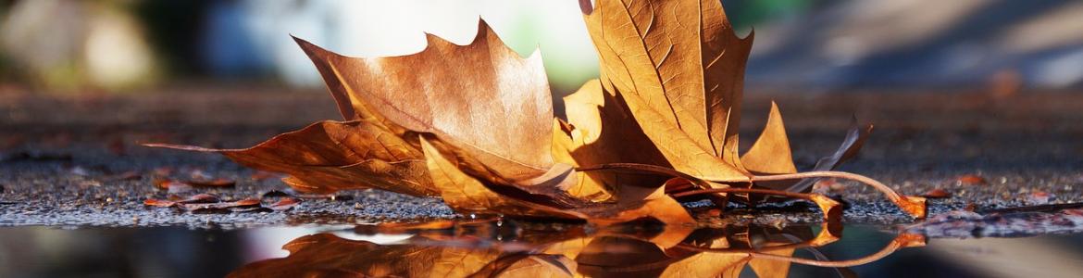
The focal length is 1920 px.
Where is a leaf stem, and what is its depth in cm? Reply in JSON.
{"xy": [891, 195], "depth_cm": 44.1}
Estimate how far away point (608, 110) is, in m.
0.453
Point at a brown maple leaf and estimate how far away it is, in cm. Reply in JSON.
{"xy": [448, 134], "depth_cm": 44.3}
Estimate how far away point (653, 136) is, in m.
0.457
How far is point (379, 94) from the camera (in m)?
0.438
